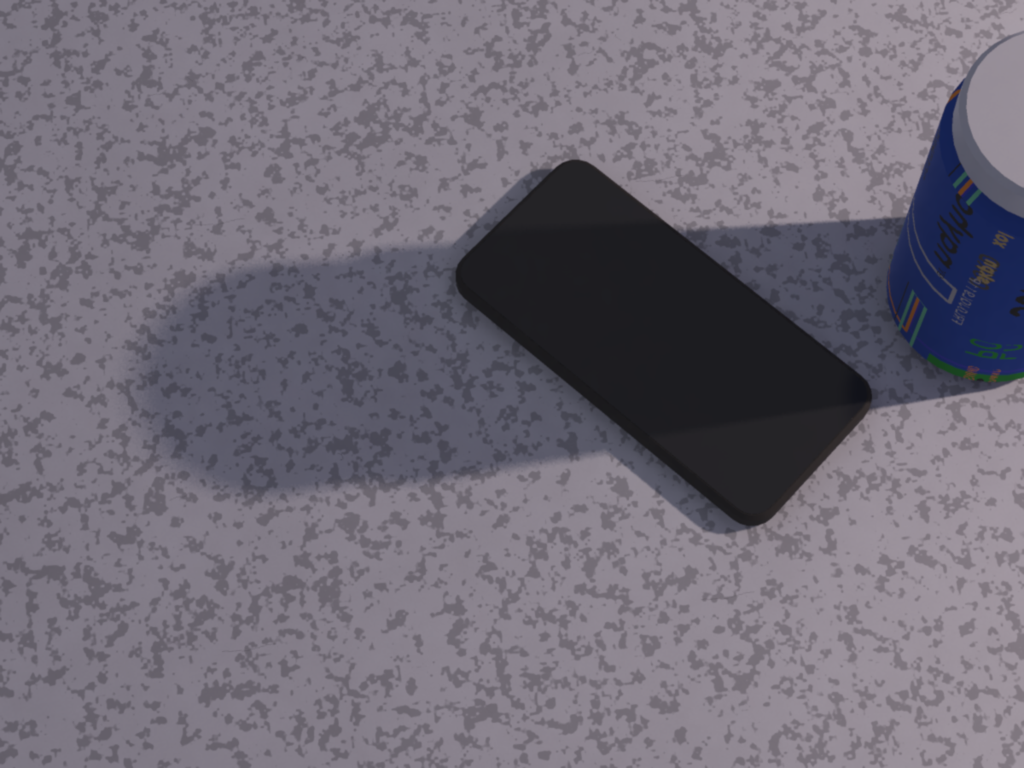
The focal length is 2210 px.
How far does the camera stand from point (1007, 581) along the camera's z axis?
0.762 m

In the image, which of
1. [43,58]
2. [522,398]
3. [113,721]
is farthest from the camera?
[43,58]

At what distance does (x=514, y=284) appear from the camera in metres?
0.798

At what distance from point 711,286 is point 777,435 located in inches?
2.45

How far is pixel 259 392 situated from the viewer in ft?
2.592

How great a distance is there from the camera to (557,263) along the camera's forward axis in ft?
2.631

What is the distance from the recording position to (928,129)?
83.5cm

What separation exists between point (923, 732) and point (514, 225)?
23.2cm

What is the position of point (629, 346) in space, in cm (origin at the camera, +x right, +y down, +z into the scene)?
(4.2, -1.3, 78.9)

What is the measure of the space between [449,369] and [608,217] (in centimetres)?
8.2

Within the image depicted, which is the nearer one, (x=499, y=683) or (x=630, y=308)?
(x=499, y=683)

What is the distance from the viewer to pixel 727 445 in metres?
0.773

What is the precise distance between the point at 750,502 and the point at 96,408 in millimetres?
234

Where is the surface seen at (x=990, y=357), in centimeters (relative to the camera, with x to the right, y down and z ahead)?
(16.6, -0.9, 76.8)

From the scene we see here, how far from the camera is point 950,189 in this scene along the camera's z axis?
70.1cm

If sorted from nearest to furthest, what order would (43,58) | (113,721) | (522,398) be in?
(113,721)
(522,398)
(43,58)

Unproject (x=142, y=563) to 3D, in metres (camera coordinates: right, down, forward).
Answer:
(-0.128, 0.062, 0.764)

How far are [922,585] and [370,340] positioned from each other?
21.4cm

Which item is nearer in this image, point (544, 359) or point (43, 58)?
point (544, 359)

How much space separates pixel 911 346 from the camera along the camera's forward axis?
31.14 inches

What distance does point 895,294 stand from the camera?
78.6 cm

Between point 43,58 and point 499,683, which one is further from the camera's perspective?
point 43,58

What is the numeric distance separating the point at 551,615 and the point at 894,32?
271 millimetres
